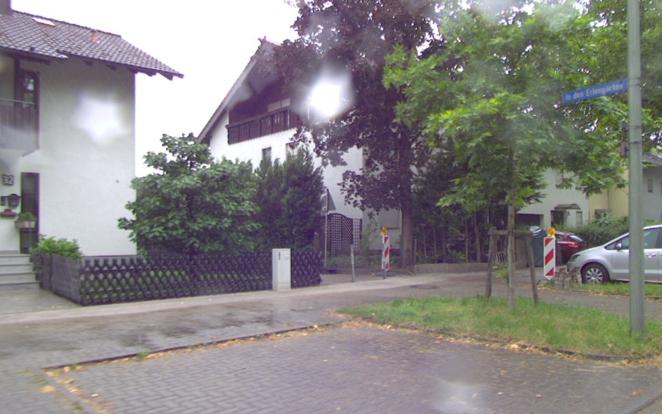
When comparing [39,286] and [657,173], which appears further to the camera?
[657,173]

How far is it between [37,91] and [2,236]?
3.87 m

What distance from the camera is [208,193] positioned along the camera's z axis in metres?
12.9

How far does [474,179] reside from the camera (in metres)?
9.04

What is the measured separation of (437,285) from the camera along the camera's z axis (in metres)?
14.4

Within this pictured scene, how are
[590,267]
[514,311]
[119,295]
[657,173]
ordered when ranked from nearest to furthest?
[514,311]
[119,295]
[590,267]
[657,173]

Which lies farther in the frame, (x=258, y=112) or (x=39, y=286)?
(x=258, y=112)

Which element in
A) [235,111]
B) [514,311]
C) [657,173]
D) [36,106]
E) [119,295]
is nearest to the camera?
[514,311]

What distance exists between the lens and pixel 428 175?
1877cm

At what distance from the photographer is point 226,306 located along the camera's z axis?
1026 cm

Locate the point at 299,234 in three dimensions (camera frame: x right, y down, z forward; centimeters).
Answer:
(-124, 106, 2125)

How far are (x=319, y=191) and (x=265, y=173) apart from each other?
282 centimetres

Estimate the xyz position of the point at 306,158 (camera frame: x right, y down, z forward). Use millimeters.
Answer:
(-1003, -1840, 21850)

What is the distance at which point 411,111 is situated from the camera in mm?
9211

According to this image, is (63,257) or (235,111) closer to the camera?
(63,257)

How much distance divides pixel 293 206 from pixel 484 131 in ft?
47.0

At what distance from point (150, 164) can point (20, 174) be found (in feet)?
12.1

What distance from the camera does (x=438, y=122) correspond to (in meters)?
8.55

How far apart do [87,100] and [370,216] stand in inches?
474

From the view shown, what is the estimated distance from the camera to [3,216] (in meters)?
13.6

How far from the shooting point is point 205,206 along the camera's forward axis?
1380cm

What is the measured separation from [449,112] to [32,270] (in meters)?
11.8

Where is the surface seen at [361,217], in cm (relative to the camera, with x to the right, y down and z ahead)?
(123, 43, 2275)
